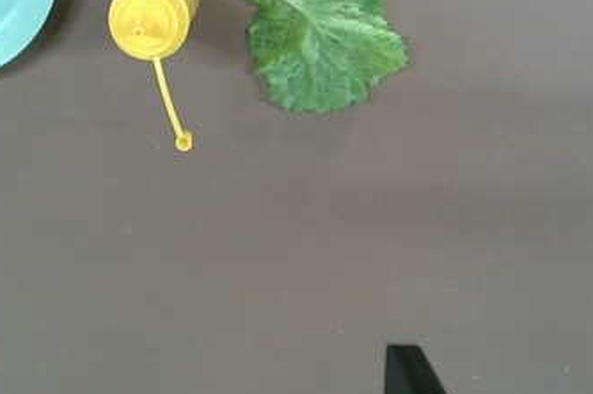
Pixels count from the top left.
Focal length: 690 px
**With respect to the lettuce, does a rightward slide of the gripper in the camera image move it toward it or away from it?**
toward it

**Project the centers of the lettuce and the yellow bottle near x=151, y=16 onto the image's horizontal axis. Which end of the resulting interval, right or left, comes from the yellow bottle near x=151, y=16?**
left

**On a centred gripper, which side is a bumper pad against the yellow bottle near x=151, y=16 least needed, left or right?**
right

